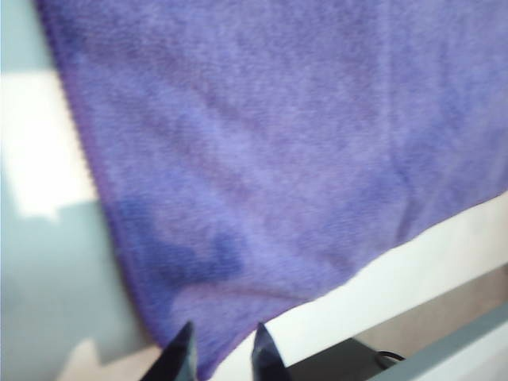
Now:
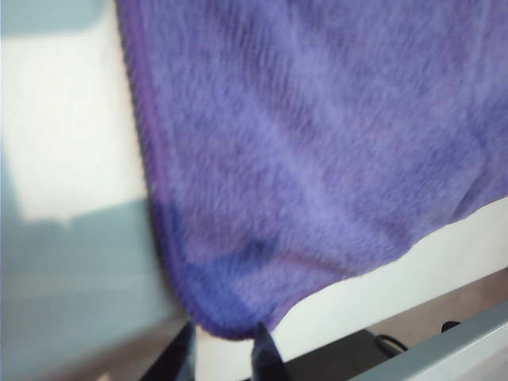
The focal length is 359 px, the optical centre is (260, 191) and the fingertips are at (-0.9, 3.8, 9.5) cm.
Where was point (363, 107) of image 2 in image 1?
[289, 166]
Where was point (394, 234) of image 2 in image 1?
[337, 262]
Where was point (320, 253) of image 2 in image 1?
[268, 285]
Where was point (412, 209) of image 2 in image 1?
[347, 241]
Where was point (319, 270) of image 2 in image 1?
[275, 299]
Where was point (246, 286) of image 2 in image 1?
[209, 318]
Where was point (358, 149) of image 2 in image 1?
[292, 198]
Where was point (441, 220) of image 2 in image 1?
[385, 245]
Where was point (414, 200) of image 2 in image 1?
[348, 233]
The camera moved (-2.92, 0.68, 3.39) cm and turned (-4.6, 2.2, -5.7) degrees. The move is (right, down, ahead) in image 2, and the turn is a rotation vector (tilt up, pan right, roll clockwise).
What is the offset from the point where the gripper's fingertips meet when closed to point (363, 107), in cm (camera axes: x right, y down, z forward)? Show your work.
In image 1: (289, 166)
Lens distortion: small
With the camera's turn undone = (289, 166) rotated by (4.6, -2.2, 5.7) degrees = (279, 139)
Disparity in x = 279 - 363 = -84 px
Pixels from centre = 279 - 260 = 19 px
Depth = (focal length × move right - pixels from centre × move ahead) / disparity = (359 × (-2.92) - 19 × 3.39) / (-84) = (-1048.28 - 64.41) / (-84) = -1112.69 / (-84) = 13.2 cm
Right of the camera = (x - centre x) × depth / focal length = (363 - 260) × 13.2 / 359 = 3.8 cm
Down from the camera = (y - centre y) × depth / focal length = (107 - 191) × 13.2 / 359 = -3.1 cm
From the fingertips = (right, down, depth) - fingertips = (3.8, -3.1, 13.2) - (-0.9, 3.8, 9.5) = (4.7, -6.9, 3.7) cm
Between the fingers? no
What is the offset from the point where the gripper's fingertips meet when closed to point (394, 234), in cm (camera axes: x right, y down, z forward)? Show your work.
In image 1: (337, 262)
Lens distortion: small
With the camera's turn undone = (337, 262) rotated by (4.6, -2.2, 5.7) degrees = (316, 239)
Disparity in x = 316 - 394 = -78 px
Pixels from centre = 316 - 260 = 56 px
Depth = (focal length × move right - pixels from centre × move ahead) / disparity = (359 × (-2.92) - 56 × 3.39) / (-78) = (-1048.28 - 189.84) / (-78) = -1238.12 / (-78) = 15.9 cm
Right of the camera = (x - centre x) × depth / focal length = (394 - 260) × 15.9 / 359 = 5.9 cm
Down from the camera = (y - centre y) × depth / focal length = (234 - 191) × 15.9 / 359 = 1.9 cm
From the fingertips = (right, down, depth) - fingertips = (5.9, 1.9, 15.9) - (-0.9, 3.8, 9.5) = (6.8, -1.9, 6.4) cm
Between the fingers? no
